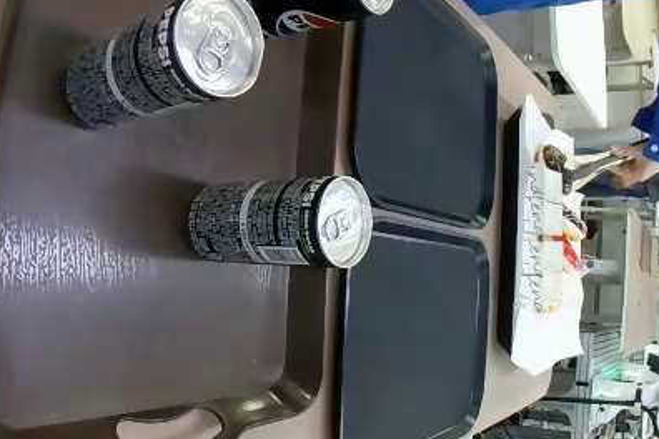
Q1. Can you estimate how wide the can near (310, 220) actually is?
A1. around 46 mm

